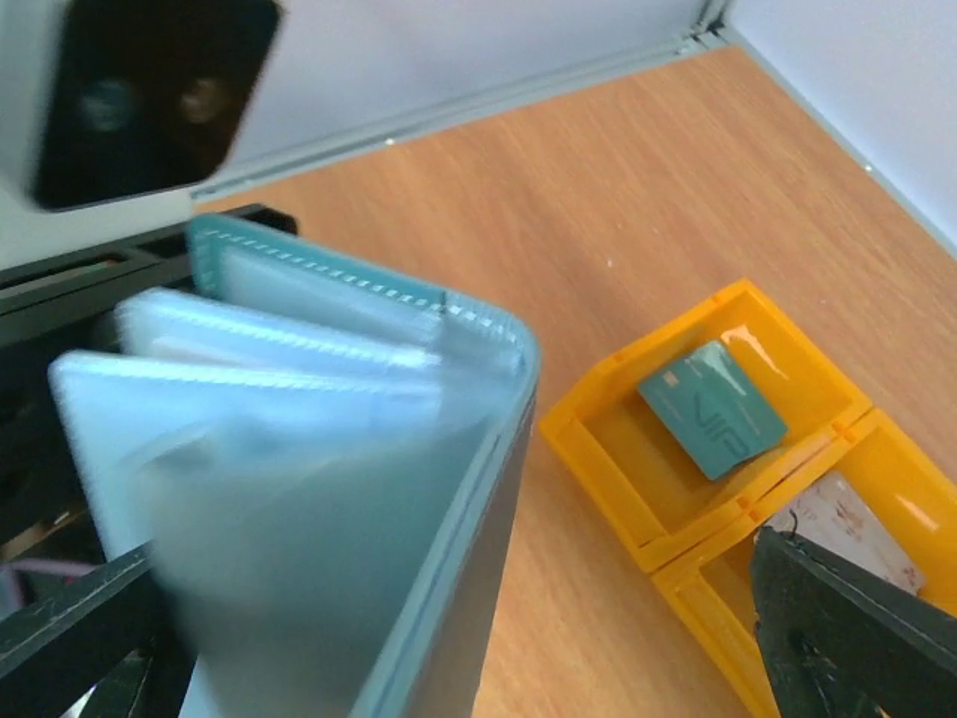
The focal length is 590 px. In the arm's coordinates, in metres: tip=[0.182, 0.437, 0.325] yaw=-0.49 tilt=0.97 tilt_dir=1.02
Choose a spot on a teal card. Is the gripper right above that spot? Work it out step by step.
Teal card: pixel (703, 395)
Where the gripper would land: (436, 651)
Gap right in the picture ≈ 0.191 m
Gap up in the picture ≈ 0.172 m
Picture right, in the arm's axes = (cos(yaw), sin(yaw)) = (cos(-0.49), sin(-0.49)) = (0.882, -0.471)
Picture up, in the arm's axes = (-sin(yaw), cos(yaw)) = (0.471, 0.882)
Move = gap right * picture right + gap up * picture up = 0.191 * (0.882, -0.471) + 0.172 * (0.471, 0.882) = (0.249, 0.062) m
Target = tip + move = (0.182, 0.437) + (0.249, 0.062) = (0.431, 0.499) m
Length of the move = sqrt(0.249^2 + 0.062^2) = 0.257 m
Lined up (within 0.02 m)? 0.257 >= 0.02, so no
